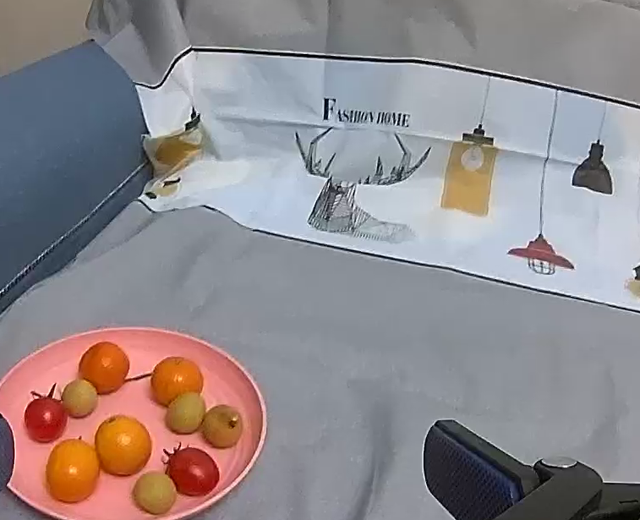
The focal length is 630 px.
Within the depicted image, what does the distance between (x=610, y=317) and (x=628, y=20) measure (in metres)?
0.388

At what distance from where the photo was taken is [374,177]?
2.600 ft

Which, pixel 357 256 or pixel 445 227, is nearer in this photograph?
pixel 357 256

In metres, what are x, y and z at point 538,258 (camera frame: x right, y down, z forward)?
(0.256, -0.003, 0.708)

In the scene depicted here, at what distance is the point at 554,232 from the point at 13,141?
618 mm

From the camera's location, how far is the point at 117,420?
39.3 centimetres

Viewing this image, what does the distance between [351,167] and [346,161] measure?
0.012m

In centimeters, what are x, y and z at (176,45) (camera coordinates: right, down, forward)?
(-17.7, -27.6, 76.3)

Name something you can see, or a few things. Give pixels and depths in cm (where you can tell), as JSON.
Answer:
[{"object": "pink plate", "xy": [24, 392], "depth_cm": 43.1}, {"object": "printed white sheet band", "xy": [522, 189]}]

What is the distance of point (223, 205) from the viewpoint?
2.443ft

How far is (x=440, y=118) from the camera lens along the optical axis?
0.769 m

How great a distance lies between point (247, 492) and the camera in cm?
40.2

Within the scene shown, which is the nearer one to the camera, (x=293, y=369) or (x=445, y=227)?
(x=293, y=369)

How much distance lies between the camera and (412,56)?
760 mm

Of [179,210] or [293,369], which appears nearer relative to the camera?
[293,369]

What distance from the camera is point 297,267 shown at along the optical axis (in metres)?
0.655

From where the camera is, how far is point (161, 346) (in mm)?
499

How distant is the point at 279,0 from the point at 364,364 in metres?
0.493
